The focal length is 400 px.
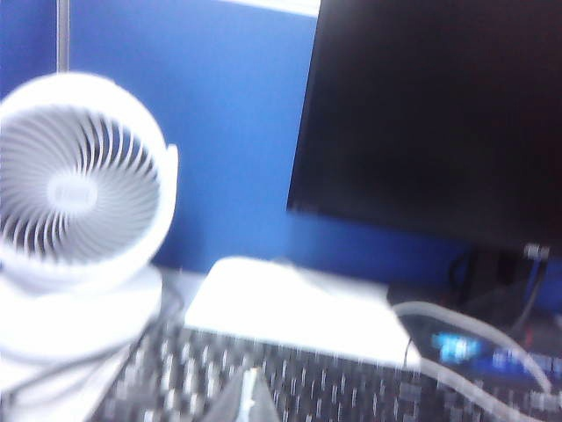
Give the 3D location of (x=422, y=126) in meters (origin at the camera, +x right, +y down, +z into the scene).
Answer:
(0.153, -0.098, 0.454)

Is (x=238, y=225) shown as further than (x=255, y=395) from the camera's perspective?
Yes

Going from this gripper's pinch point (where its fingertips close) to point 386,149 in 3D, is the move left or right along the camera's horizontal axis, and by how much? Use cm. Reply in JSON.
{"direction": "right", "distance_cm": 12.5}

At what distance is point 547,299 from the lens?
2.134ft

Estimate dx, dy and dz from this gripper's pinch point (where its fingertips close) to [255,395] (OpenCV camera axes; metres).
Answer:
(0.002, 0.001, -0.009)

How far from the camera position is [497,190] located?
0.471 m

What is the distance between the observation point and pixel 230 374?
14.43 inches

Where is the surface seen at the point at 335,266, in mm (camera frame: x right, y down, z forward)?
(79, 91, 659)

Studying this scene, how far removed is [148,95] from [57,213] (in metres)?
0.252

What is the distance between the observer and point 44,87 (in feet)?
1.316

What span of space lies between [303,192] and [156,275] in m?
0.246

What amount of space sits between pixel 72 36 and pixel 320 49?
15.46 inches

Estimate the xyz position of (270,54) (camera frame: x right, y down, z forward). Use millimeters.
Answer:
(-25, -225, 569)

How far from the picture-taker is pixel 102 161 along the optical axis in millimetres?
431

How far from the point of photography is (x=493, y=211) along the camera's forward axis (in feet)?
1.573

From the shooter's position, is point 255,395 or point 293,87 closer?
point 255,395

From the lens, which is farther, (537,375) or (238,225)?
(238,225)

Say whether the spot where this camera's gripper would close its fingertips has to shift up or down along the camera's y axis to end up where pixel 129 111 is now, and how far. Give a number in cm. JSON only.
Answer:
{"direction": "up", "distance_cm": 14.4}

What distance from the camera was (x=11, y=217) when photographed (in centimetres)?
40.9

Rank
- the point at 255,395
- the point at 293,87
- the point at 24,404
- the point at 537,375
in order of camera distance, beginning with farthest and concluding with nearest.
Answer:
the point at 293,87 > the point at 537,375 > the point at 24,404 > the point at 255,395

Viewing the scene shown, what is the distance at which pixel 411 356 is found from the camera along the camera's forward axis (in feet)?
1.569

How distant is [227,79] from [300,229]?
0.254 meters

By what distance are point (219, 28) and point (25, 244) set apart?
0.373m

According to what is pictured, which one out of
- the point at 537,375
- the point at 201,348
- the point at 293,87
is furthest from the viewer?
the point at 293,87

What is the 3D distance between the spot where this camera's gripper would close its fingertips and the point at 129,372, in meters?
0.305

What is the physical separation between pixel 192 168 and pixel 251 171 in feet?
0.310

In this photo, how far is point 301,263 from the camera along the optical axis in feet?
2.177
